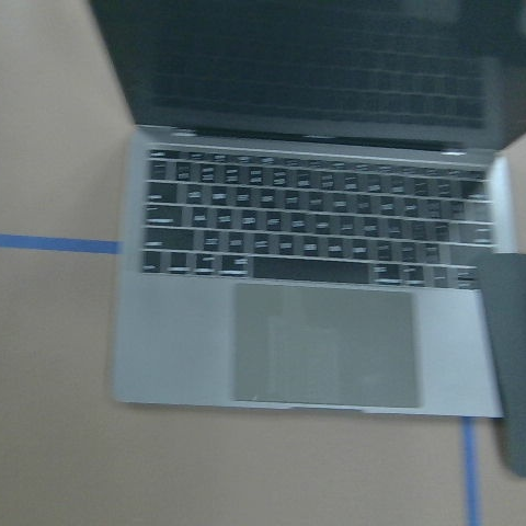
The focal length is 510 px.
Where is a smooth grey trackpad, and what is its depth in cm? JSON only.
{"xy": [315, 344], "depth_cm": 37.5}
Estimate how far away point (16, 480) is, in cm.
33.5
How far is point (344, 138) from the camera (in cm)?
41.1
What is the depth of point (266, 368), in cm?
36.7
